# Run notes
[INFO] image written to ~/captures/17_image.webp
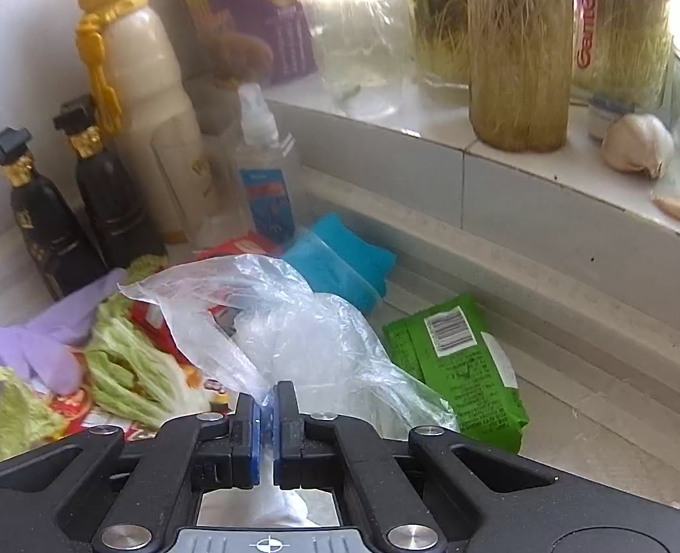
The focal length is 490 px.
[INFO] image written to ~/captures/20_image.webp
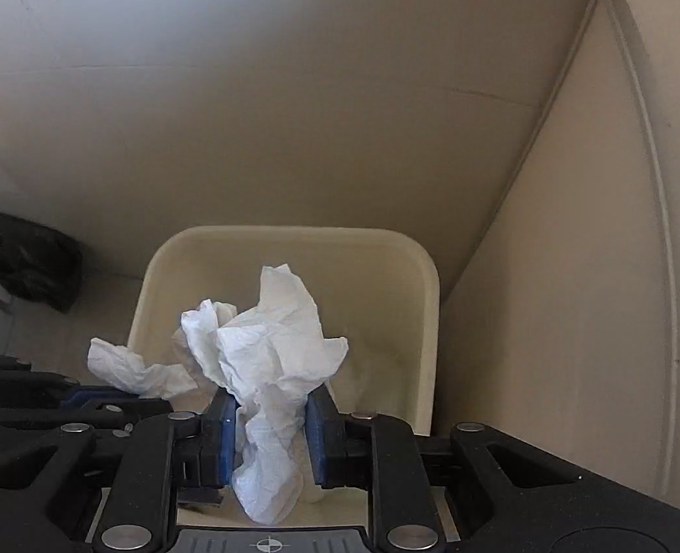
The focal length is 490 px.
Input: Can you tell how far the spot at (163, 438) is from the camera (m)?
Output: 0.080 m
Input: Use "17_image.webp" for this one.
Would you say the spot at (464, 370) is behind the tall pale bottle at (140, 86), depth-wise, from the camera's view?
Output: no
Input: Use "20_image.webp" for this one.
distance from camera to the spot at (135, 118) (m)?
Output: 0.313 m
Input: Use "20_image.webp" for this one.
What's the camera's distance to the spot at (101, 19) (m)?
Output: 0.222 m
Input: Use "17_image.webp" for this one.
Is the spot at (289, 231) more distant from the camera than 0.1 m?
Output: yes
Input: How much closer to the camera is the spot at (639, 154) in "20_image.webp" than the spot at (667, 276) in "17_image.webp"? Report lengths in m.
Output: 0.042 m
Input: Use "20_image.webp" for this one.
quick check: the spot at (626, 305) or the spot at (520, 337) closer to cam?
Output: the spot at (626, 305)
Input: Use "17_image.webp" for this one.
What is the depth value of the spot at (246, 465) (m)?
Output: 0.091 m
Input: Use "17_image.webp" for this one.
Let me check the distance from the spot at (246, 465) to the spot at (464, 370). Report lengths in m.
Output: 0.169 m
